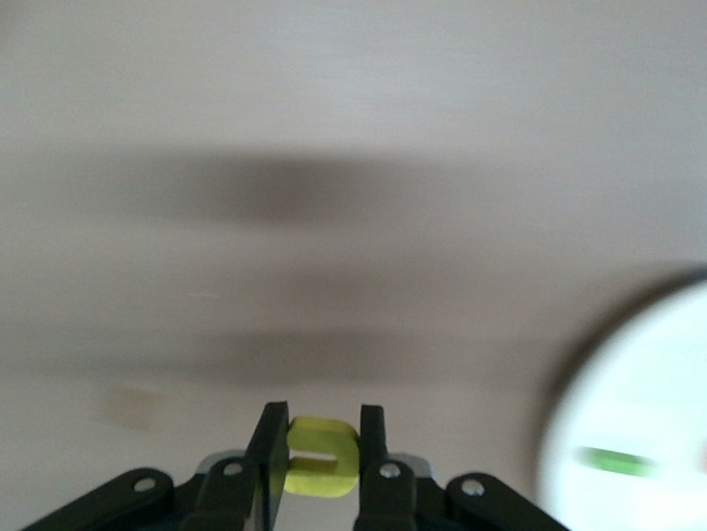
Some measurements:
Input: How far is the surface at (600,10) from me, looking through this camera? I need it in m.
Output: The depth is 0.206 m.
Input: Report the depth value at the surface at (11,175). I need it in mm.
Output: 218 mm.
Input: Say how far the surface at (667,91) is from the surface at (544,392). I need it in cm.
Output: About 15.7 cm, straight-line.
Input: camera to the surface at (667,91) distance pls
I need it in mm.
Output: The surface at (667,91) sits about 216 mm away.
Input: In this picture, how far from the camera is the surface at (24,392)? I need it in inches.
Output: I'd say 9.7 in.
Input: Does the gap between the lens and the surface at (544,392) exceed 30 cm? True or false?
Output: false
